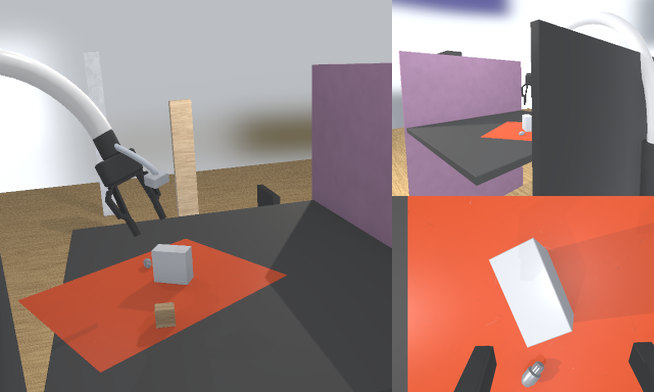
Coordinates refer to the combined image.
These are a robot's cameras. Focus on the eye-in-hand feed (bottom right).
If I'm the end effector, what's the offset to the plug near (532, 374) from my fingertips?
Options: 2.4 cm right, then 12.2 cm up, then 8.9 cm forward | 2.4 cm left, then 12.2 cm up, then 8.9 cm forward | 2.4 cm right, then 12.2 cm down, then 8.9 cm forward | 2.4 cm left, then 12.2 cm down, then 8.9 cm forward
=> 2.4 cm left, then 12.2 cm down, then 8.9 cm forward
